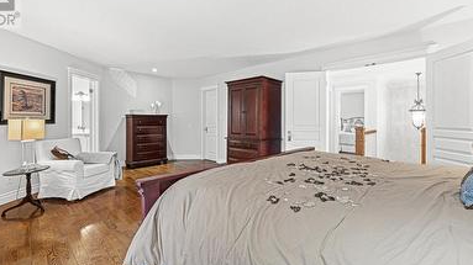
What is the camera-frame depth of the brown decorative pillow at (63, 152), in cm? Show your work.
Opposite edges: (51, 148), (76, 159)
Real size parallel to the image plane ≈ 38.4 cm
Apparent size = √((76 − 51)² + (159 − 148)²) = 27 px
Focal length ≈ 250 px
Depth = focal length × real size / apparent size = 250 × 38.4 / 27 = 355.6 cm
